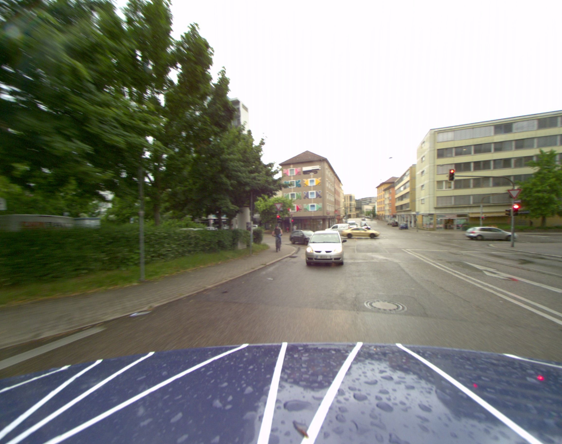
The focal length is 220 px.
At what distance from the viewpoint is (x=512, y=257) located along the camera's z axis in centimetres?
1164

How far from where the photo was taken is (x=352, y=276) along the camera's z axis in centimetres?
787

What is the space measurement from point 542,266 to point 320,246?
31.1ft

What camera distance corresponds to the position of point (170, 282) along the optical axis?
280 inches

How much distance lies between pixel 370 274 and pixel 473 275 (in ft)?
11.3

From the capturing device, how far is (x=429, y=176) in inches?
1707

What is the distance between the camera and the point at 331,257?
9.47 m

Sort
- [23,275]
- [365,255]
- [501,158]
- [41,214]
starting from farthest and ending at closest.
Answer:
[501,158] → [41,214] → [365,255] → [23,275]

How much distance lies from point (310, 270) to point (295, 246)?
536 inches

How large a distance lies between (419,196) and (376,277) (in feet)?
172

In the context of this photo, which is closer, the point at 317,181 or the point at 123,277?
the point at 123,277

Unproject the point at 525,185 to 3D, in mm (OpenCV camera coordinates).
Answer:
(37200, -5595, 33346)

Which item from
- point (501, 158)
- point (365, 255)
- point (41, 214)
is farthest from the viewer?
point (501, 158)

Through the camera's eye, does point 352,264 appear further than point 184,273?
Yes

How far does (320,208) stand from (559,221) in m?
40.1

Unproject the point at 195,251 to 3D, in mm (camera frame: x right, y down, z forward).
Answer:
(-4289, 1467, 11144)

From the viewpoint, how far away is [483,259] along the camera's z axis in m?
11.2

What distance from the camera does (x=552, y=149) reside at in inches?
1271

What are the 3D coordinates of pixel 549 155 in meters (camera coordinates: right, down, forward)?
(39.77, -9.76, 32.50)

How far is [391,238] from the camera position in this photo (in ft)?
87.8

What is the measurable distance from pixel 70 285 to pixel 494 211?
5539cm

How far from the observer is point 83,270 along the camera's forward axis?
6.48 meters
